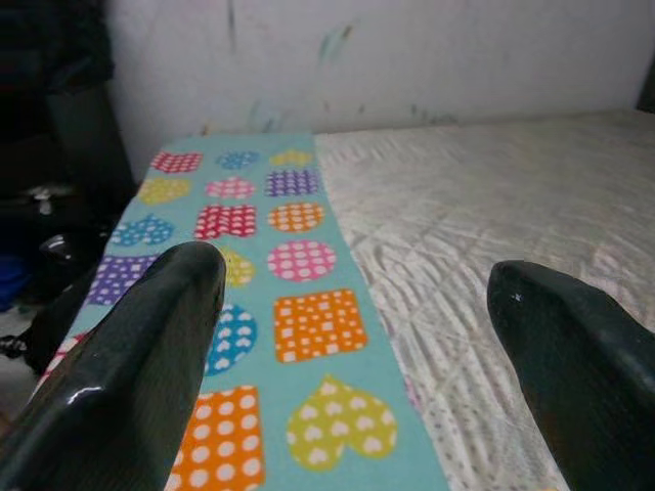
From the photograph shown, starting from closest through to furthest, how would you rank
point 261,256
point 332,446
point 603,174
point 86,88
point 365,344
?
point 332,446 → point 365,344 → point 261,256 → point 86,88 → point 603,174

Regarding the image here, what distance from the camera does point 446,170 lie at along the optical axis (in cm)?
107.7

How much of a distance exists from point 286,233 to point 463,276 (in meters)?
0.344

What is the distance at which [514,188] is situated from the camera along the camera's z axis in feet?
3.190

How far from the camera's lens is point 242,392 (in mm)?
516

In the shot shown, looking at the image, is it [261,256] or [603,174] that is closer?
[261,256]

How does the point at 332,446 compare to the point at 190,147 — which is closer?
the point at 332,446

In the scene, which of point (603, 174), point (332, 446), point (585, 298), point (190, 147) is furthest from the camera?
point (190, 147)

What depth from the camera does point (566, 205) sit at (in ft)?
2.965

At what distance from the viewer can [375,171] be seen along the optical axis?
1079 mm

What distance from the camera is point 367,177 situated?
3.441ft

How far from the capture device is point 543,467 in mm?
427

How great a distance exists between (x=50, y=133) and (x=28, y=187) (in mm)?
156

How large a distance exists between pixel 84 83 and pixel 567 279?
1.081 meters

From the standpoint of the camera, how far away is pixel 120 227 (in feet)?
2.777

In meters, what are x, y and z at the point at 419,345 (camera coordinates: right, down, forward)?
(0.119, 0.136, 0.572)

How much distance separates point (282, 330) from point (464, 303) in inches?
11.00

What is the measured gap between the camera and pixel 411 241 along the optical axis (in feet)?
2.603

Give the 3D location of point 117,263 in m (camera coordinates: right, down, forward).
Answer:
(-0.388, 0.030, 0.750)

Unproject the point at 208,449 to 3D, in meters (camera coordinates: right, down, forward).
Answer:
(-0.135, 0.221, 0.453)

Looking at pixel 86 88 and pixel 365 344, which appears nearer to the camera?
pixel 365 344

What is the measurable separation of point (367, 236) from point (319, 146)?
1.682ft

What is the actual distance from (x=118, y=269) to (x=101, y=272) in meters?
0.026
